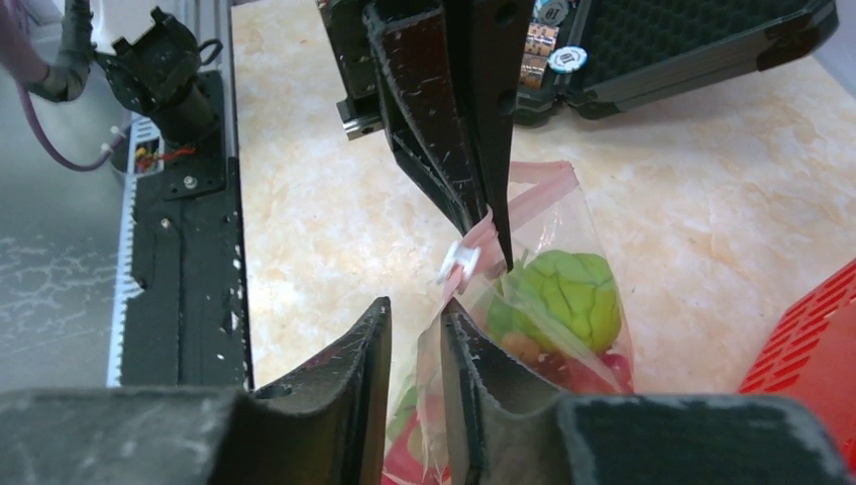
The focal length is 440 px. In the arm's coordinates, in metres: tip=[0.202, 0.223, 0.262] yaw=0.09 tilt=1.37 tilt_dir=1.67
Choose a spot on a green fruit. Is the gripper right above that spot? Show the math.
Green fruit: at (562, 283)
Where the gripper would land: (435, 413)
Error right in the image ≈ 0.077 m
Error up in the image ≈ 0.046 m
Image right, in the arm's axes = (cos(yaw), sin(yaw)) = (cos(0.09), sin(0.09)) = (0.996, 0.090)
Image up, in the arm's axes = (-sin(yaw), cos(yaw)) = (-0.090, 0.996)
Move = error right × image right + error up × image up = 0.077 × (0.996, 0.090) + 0.046 × (-0.090, 0.996) = (0.073, 0.053) m
New position = tip + move = (0.202, 0.223) + (0.073, 0.053) = (0.275, 0.276) m
Length of the move = √(0.073² + 0.053²) = 0.090 m
Lined up (within 0.02 m)? 0.090 ≥ 0.02, so no
